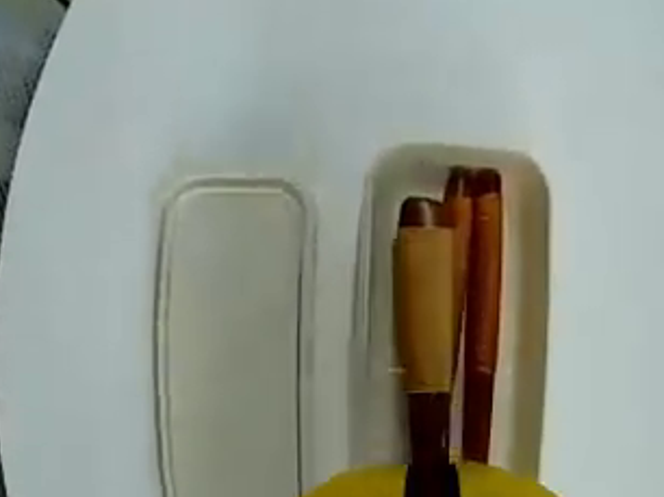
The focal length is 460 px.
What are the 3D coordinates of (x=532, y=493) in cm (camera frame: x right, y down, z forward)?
(4.1, 5.3, 8.2)

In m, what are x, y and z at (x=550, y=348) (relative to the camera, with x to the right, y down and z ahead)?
(0.069, 0.032, 0.132)

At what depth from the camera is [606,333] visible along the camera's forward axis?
13.0 cm

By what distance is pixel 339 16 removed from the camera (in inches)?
6.29

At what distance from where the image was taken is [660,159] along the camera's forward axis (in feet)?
0.446

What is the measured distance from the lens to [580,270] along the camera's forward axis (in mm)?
135

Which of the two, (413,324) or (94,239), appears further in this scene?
(94,239)

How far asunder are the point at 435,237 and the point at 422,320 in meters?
0.023

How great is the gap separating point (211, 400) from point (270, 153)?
0.085 meters

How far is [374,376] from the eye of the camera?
0.136 meters

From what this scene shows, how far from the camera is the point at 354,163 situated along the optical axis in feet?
0.490

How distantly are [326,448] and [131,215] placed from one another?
0.346 feet

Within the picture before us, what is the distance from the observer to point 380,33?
0.513 feet

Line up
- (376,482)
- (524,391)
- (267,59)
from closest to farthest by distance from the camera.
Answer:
(376,482) → (524,391) → (267,59)

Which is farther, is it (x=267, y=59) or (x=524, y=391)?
(x=267, y=59)

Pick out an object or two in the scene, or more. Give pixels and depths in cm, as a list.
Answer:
- wooden spoon (424,404): 11.9 cm

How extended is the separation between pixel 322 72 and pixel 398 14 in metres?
0.038

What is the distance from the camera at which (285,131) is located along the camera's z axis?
154mm
